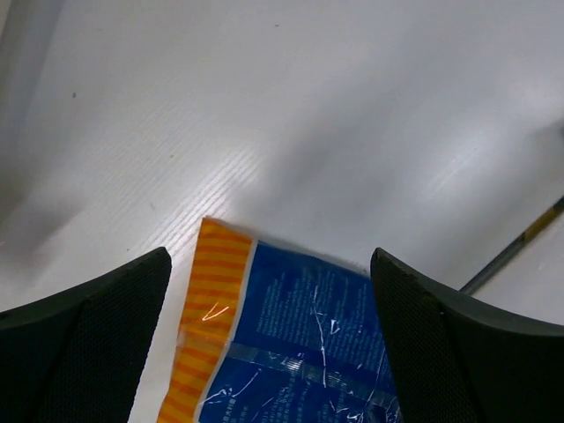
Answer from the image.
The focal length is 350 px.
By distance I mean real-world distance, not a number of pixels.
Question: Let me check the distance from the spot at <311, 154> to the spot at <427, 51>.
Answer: About 14.3 cm.

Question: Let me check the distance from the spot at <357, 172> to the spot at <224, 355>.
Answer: About 19.8 cm.

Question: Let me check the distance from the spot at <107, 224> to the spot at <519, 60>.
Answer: About 41.7 cm.

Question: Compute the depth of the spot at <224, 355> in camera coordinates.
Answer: About 26.5 cm.

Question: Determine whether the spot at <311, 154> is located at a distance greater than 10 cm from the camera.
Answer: Yes.

